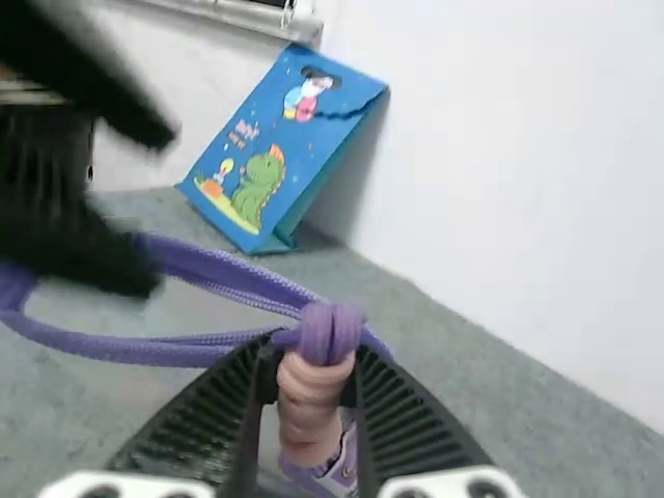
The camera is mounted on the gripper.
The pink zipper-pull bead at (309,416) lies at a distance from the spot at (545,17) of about 46.6 cm.
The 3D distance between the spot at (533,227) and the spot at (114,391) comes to 40.3 cm.
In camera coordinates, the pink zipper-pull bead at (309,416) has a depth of 10.6 cm.
